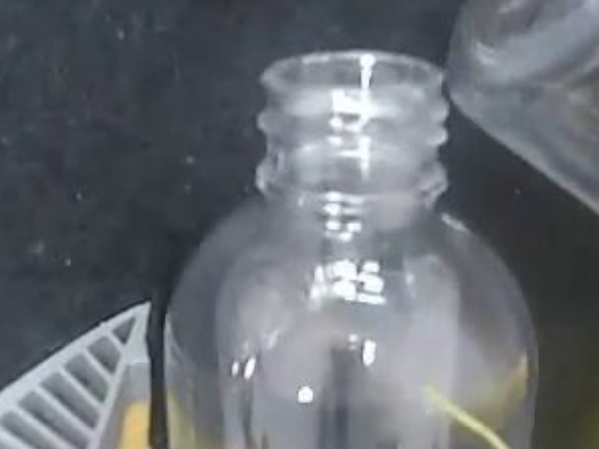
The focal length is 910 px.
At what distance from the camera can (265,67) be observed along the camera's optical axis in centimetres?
11.4

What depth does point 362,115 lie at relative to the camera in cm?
10.2

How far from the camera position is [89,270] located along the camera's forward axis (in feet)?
0.400

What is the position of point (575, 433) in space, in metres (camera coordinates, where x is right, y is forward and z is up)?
(0.040, 0.135, -0.030)

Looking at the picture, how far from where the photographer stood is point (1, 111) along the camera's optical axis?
11.3cm

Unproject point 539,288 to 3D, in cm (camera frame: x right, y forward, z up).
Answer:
(3.2, 12.6, -0.9)

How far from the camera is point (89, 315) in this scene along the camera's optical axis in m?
0.124

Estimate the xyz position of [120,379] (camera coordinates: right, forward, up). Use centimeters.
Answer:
(-2.2, 11.2, -1.9)

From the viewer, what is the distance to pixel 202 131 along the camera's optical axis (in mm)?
116

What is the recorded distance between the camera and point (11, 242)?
0.120 m

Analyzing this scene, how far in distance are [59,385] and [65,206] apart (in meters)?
0.024

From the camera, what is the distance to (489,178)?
0.394 feet

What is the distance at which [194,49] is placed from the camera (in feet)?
0.368

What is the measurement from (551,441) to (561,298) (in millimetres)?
23
